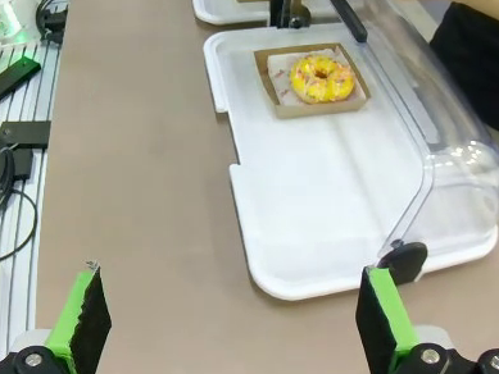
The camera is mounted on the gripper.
width (the yellow donut near <322, 80>):
9.3 cm
estimated width of the brown cardboard tray near <285, 112>:
15.1 cm
